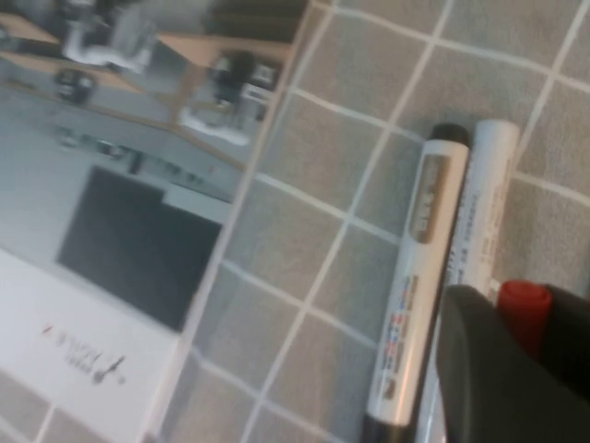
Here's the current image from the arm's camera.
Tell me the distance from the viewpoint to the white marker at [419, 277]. Roughly 192mm from the viewpoint.
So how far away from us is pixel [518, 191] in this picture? Maybe 198mm.
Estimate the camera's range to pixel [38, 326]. Looks like 263mm.
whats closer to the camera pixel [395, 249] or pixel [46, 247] pixel [395, 249]
